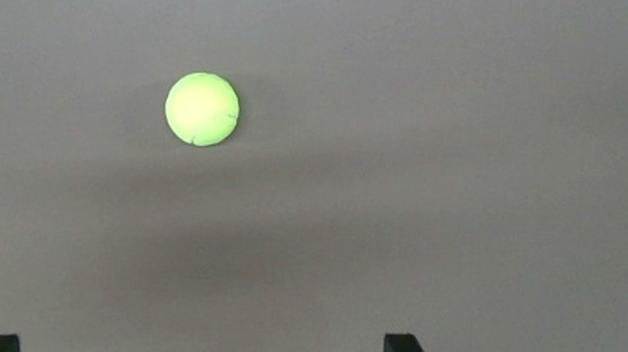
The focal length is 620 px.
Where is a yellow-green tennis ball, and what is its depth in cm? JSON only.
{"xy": [200, 108], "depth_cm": 54.2}
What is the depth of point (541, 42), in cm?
58.0
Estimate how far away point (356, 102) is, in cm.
59.0
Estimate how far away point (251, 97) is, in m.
0.591
